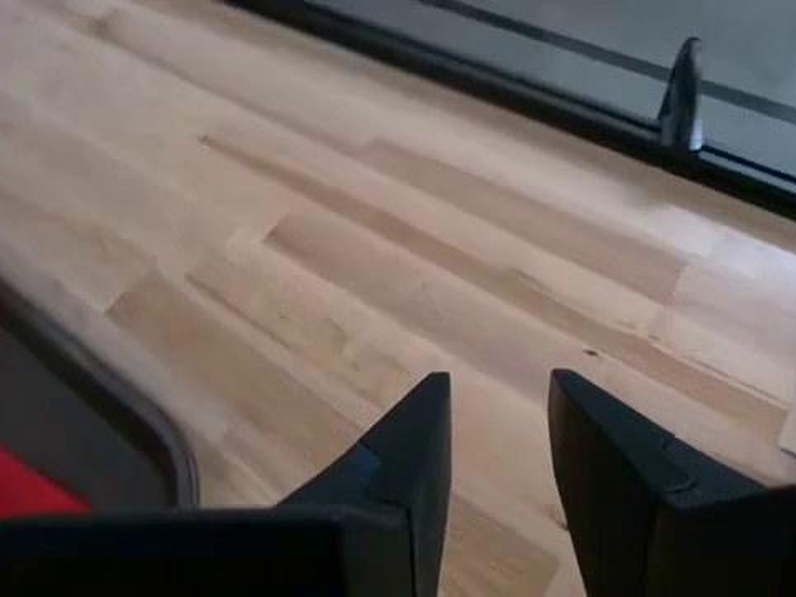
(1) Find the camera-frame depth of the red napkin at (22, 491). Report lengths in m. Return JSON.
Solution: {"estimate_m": 0.250}
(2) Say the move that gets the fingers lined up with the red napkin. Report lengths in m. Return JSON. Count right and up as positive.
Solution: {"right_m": -0.210, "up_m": -0.117}
